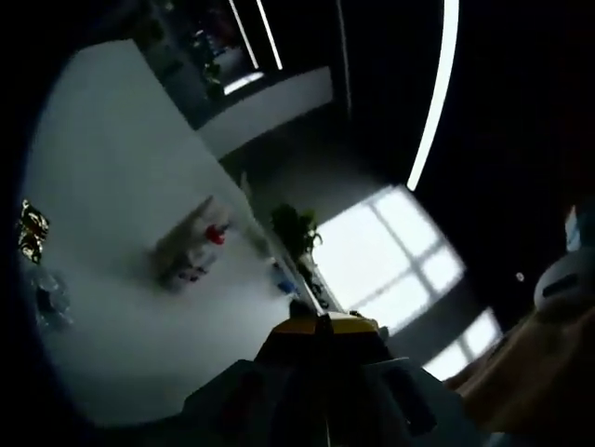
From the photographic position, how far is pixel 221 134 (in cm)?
233.5

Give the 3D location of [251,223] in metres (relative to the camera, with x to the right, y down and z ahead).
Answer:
(-0.413, -0.038, 1.200)

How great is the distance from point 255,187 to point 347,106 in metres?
2.021

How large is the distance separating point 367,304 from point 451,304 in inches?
45.40

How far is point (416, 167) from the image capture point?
2063mm

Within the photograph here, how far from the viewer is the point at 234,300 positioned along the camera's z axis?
0.490 metres

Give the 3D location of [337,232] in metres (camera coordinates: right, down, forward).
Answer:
(0.272, 0.044, 2.643)

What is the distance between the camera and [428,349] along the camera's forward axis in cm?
181.0

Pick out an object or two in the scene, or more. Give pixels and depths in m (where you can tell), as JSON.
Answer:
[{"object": "bottles", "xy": [191, 251], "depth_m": 0.265}, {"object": "white desk", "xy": [112, 186]}]

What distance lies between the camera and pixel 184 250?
0.275 metres

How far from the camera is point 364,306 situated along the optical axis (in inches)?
87.44

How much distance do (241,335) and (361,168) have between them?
115.55 inches

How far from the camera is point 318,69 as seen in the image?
6.930 feet

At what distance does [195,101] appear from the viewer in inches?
34.38

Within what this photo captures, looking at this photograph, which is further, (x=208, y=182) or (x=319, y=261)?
(x=319, y=261)

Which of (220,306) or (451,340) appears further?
(451,340)

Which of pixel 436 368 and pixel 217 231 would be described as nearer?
pixel 217 231

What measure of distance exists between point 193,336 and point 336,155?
3.158 metres
